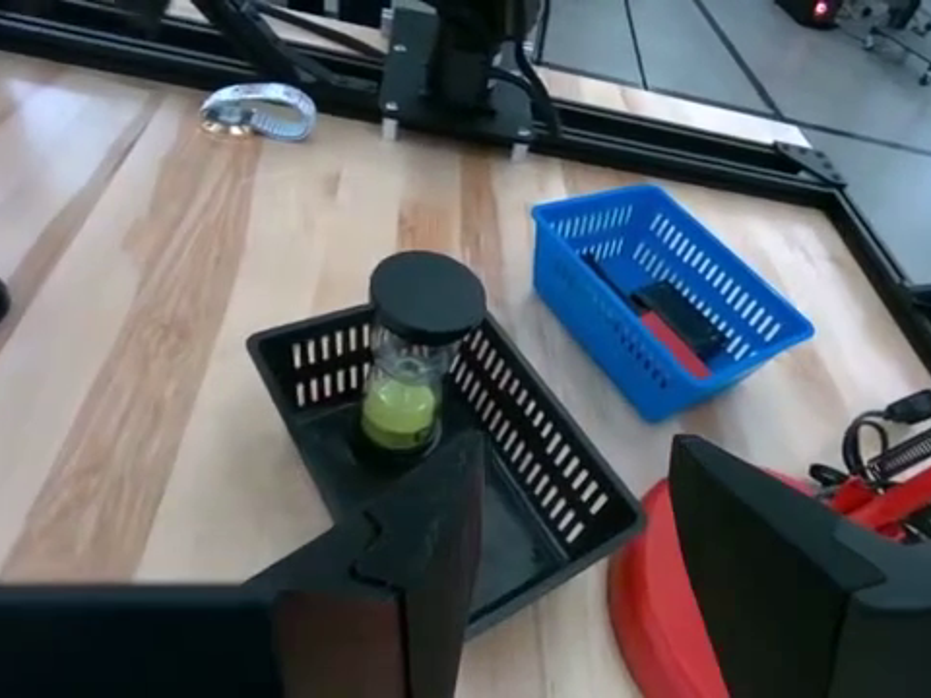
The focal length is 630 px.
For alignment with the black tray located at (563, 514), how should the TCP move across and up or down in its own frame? It's 0.9 centimeters right and 11.8 centimeters down.
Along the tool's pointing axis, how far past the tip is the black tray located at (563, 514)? About 15.3 centimeters along the axis.
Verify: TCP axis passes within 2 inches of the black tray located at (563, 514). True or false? false
